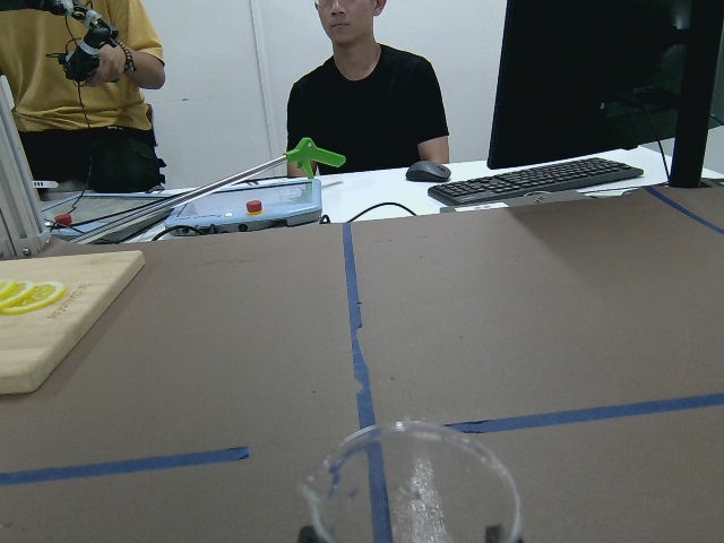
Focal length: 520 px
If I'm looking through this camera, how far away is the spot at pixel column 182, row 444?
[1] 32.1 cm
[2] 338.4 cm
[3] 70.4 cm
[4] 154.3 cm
[1] 32.1 cm
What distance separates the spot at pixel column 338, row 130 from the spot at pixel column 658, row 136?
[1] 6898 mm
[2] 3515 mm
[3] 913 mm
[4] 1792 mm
[3] 913 mm
